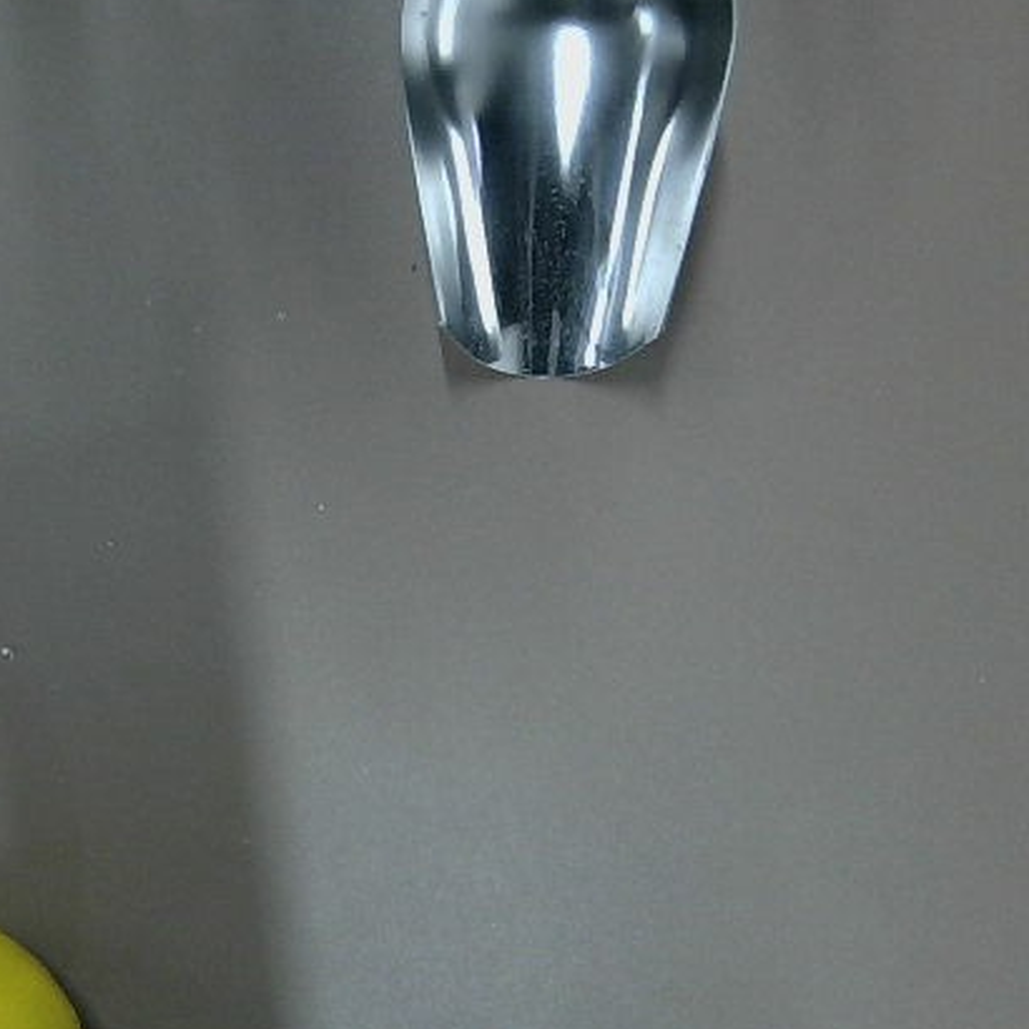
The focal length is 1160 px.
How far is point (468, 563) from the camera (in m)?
0.377
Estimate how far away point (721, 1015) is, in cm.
37.8
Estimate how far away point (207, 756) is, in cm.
38.2
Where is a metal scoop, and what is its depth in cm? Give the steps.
Position in the image: (568, 23)
Opposite edges: (412, 138), (714, 138)
Size in the image = 714 - 412 = 302 px
Physical size ~ 9.1 cm
Depth = focal length * physical size / size in the image = 1160 * 9.1 / 302 = 35.0 cm
